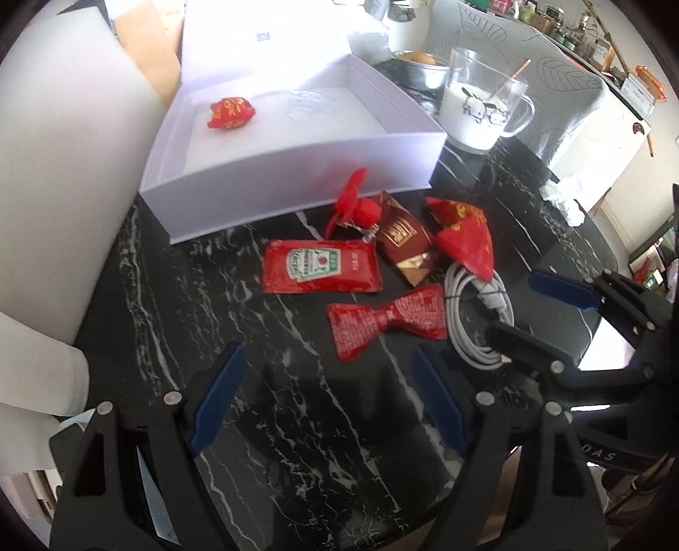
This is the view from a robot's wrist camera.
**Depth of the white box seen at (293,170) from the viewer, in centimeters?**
It's 16.1 cm away.

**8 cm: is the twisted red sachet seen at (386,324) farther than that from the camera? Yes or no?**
yes

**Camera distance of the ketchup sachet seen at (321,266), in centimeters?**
Depth: 16.6 cm.

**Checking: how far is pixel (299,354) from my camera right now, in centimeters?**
It's about 14.8 cm away.

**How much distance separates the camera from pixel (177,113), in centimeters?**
Roughly 20.3 cm.

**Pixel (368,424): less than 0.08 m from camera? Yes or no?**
no

